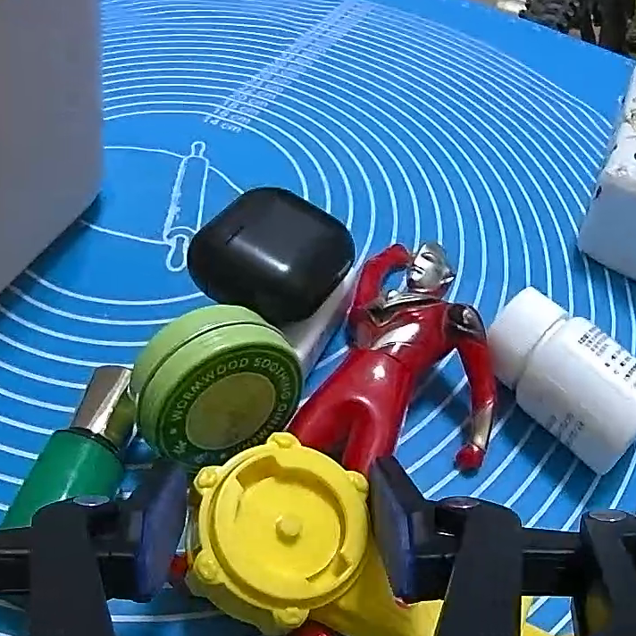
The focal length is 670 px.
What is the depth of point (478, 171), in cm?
32.1
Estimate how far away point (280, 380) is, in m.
0.191
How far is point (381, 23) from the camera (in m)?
0.436
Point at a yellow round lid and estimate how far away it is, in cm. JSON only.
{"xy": [280, 512], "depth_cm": 15.3}
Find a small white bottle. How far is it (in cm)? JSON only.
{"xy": [573, 379], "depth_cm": 19.4}
